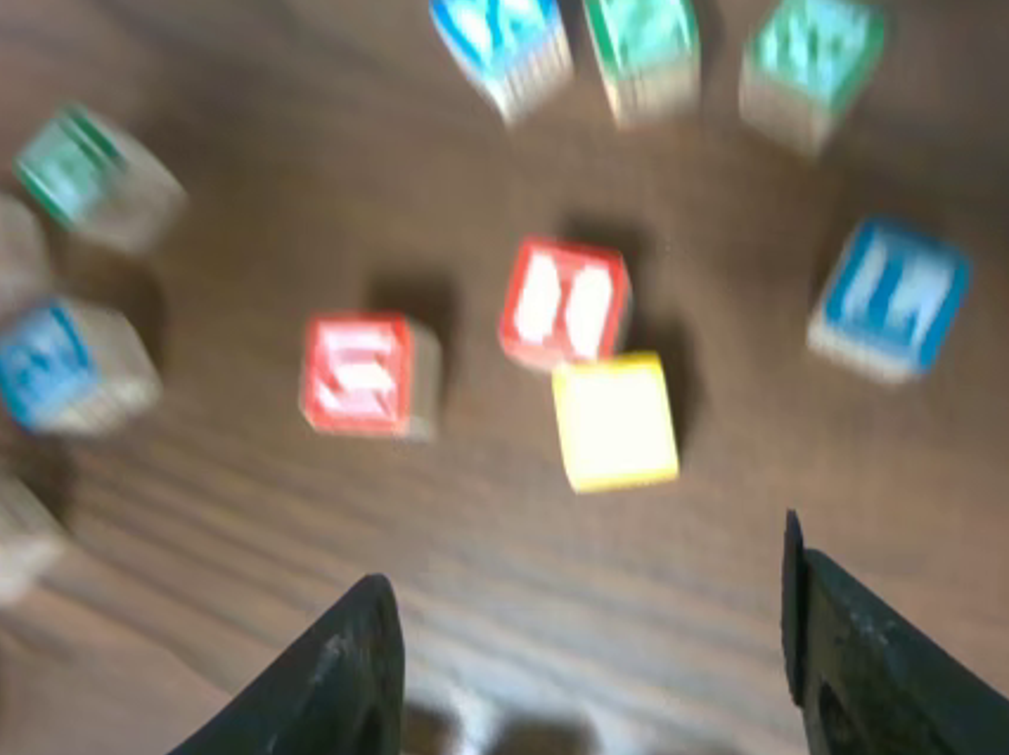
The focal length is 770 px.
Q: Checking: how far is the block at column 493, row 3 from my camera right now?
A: Approx. 23.2 cm
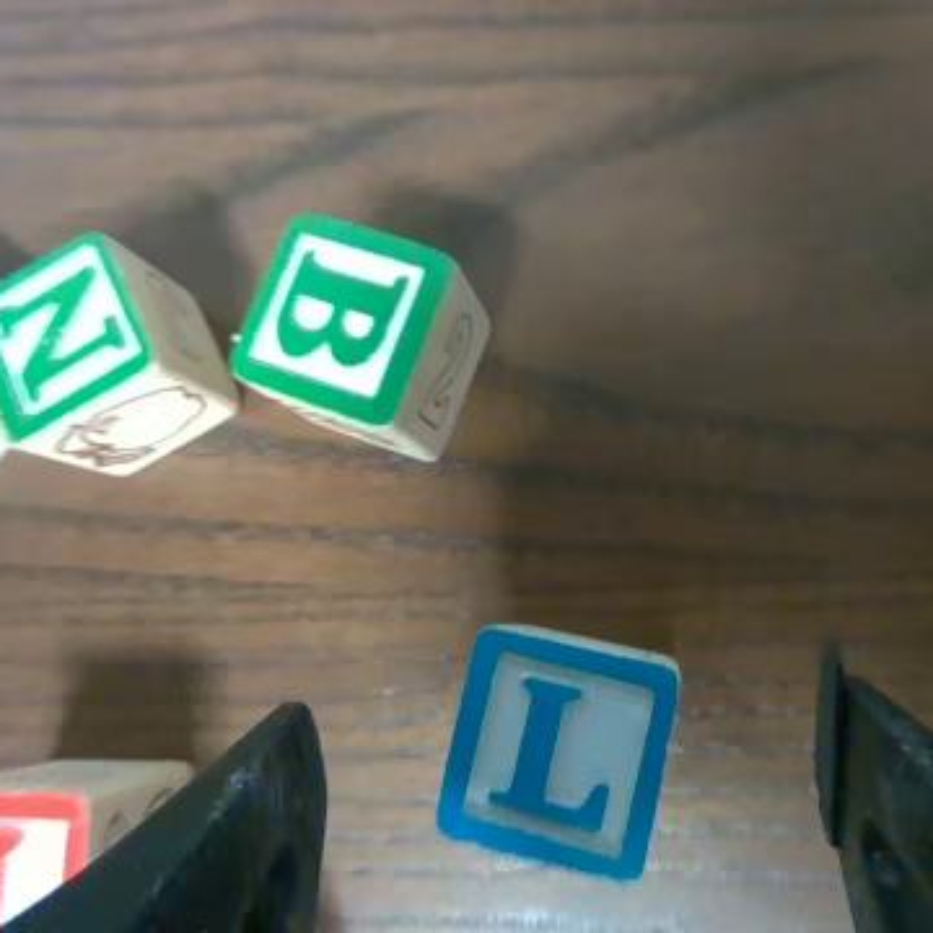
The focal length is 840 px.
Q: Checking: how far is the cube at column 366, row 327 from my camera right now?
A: Approx. 13.4 cm
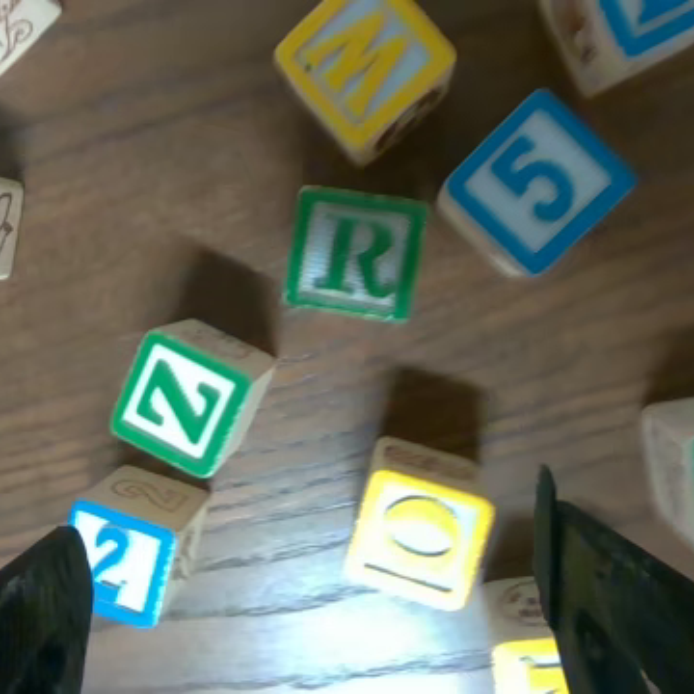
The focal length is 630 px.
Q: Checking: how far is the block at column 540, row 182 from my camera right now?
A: Approx. 13.6 cm
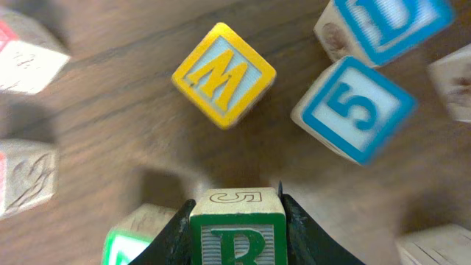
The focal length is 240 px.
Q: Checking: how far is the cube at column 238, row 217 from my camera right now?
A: Approx. 7.8 cm
